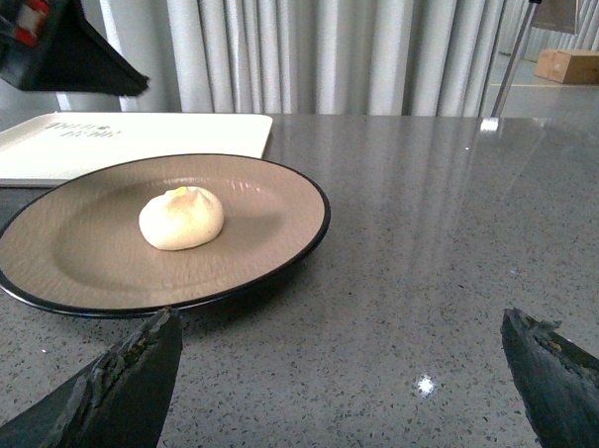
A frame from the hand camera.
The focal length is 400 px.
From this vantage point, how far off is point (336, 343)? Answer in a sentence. The depth is 0.23 m.
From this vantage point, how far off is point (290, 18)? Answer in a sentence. The depth is 0.63 m.
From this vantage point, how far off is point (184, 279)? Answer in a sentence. The depth is 0.25 m.
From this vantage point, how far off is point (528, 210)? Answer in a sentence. The depth is 0.39 m.
